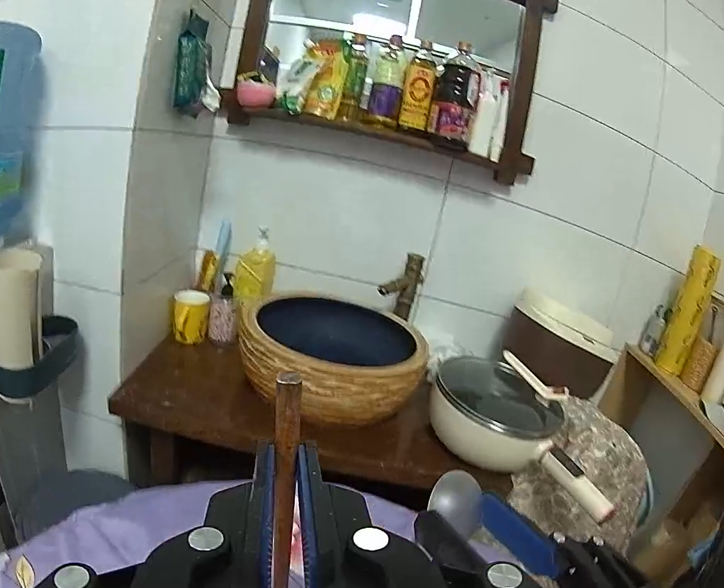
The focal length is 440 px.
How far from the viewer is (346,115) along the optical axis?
3.032 feet

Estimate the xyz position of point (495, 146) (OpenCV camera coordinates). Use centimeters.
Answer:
(32.1, -34.7, 95.2)

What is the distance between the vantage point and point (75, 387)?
754 mm

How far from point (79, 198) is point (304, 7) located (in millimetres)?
714

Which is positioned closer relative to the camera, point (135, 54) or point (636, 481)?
point (135, 54)

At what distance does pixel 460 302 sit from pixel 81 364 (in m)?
0.924

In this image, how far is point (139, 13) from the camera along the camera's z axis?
54.8 centimetres

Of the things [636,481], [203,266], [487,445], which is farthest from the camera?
[203,266]

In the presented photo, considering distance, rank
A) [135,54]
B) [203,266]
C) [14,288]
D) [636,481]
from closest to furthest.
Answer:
[14,288] < [135,54] < [636,481] < [203,266]

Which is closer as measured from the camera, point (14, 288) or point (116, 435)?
point (14, 288)

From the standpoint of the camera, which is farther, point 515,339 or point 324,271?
point 324,271

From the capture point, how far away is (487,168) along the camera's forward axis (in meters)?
0.964

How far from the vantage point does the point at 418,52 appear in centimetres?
89.8

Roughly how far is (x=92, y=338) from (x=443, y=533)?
791 mm

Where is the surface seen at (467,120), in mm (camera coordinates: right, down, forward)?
(242, -383, 893)

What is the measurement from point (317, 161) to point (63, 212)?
595mm

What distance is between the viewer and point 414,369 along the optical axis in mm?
789

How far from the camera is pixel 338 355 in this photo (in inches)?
39.59

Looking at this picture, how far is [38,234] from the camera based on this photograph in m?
0.654

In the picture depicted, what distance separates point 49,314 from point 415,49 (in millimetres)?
980

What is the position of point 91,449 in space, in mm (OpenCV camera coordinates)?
(-607, 347, 802)

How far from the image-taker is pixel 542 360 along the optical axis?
3.050 feet

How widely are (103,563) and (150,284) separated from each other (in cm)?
58.1
